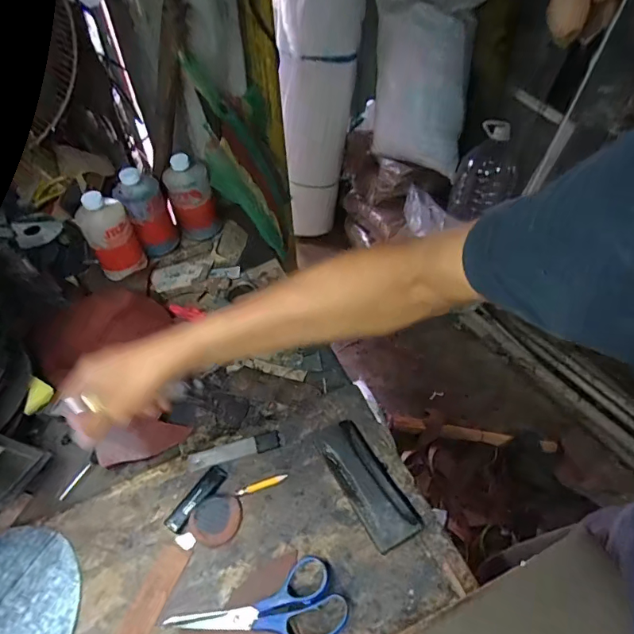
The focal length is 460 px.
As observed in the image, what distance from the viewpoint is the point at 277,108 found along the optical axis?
92.5 cm

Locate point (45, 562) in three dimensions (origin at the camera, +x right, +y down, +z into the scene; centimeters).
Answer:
(-29.8, 26.9, 50.0)

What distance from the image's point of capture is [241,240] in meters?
0.861

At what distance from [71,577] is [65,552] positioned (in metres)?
0.029

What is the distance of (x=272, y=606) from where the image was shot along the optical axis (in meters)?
0.449

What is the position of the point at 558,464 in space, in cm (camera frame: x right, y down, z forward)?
(73.5, 44.8, 138.5)

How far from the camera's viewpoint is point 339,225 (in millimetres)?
2108

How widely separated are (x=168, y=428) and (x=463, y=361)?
1130mm

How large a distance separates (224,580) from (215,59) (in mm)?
743

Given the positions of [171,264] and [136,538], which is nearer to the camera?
[136,538]

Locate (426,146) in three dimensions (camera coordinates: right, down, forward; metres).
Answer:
(0.376, -0.586, 1.567)

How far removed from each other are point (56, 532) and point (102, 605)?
0.104 meters

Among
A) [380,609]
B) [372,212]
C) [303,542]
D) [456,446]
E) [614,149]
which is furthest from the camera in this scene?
[372,212]

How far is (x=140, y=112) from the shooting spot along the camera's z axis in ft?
3.919

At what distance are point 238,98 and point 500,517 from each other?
1.261 metres

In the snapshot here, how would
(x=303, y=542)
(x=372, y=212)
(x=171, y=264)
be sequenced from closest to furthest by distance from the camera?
(x=303, y=542) → (x=171, y=264) → (x=372, y=212)

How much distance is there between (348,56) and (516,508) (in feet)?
5.101

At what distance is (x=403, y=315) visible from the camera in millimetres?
396

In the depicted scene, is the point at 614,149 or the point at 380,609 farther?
the point at 380,609

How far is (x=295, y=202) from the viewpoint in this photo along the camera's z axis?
195.1 centimetres

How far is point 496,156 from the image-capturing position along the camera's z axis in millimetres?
1544

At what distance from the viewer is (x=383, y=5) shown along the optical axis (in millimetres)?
1625

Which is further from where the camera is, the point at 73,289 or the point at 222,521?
the point at 73,289
